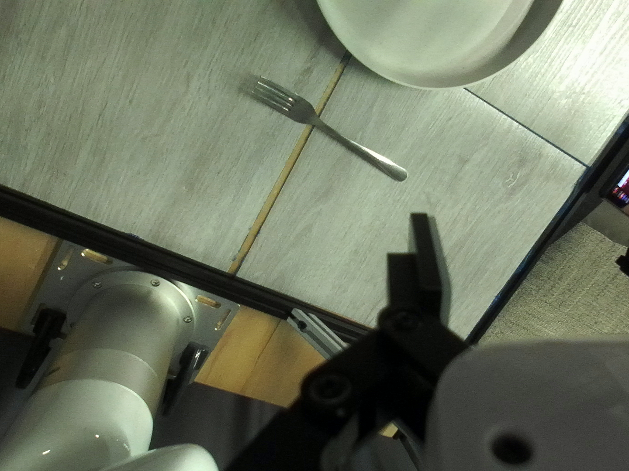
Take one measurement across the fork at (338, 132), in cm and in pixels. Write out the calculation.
Real span ≈ 17.8 cm
Opposite edges: (254, 84), (407, 172)
Span in pixels = sqrt((407 - 254)^2 + (172 - 84)^2) = 177 px
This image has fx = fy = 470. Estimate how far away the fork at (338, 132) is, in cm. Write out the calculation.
Distance from the camera = focal length * real span / span in pixels = 470 * 17.8 / 177 = 47.3 cm
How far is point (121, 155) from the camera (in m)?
0.448
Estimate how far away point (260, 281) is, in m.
0.531
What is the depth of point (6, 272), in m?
0.471
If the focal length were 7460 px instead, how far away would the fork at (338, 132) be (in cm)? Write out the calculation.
Distance from the camera = focal length * real span / span in pixels = 7460 * 17.8 / 177 = 750.2 cm
